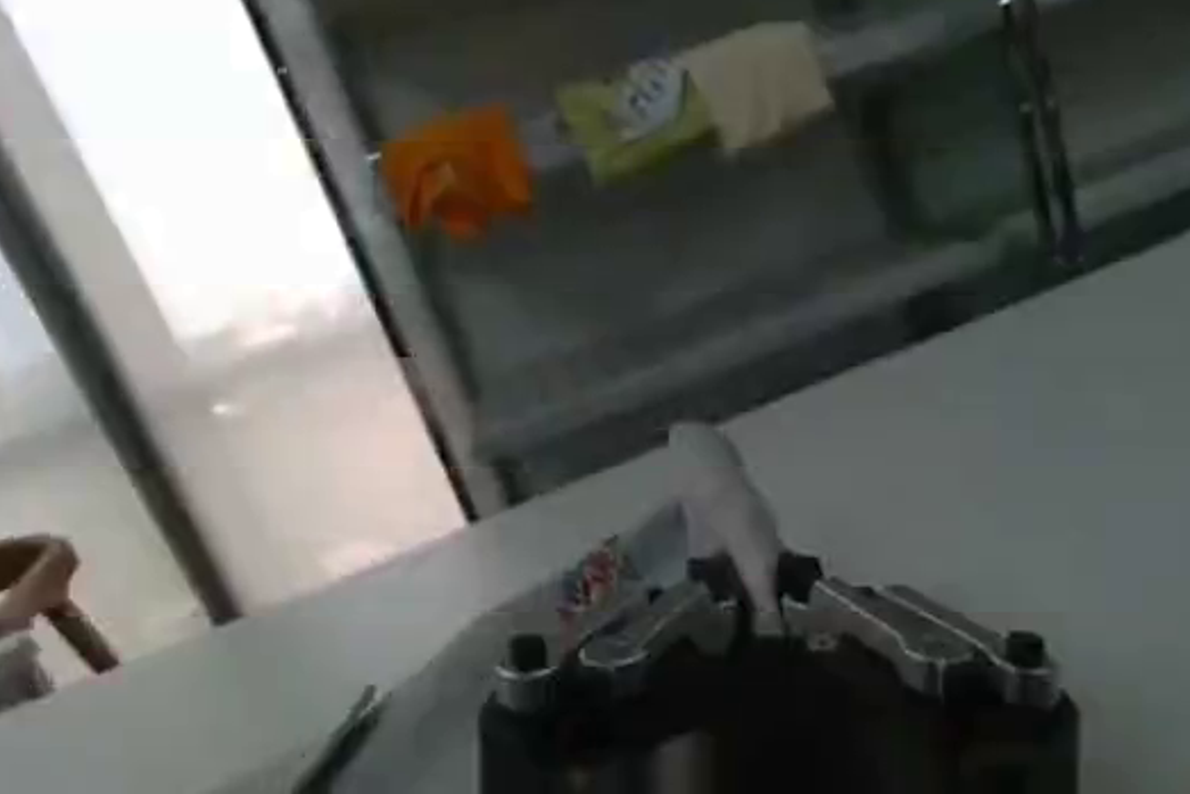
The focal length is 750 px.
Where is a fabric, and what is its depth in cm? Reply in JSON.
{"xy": [638, 114], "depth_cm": 106.1}
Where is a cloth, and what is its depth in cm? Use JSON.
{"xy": [456, 167], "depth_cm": 100.3}
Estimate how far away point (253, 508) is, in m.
1.606
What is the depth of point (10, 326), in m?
1.467
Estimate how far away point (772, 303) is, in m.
1.292
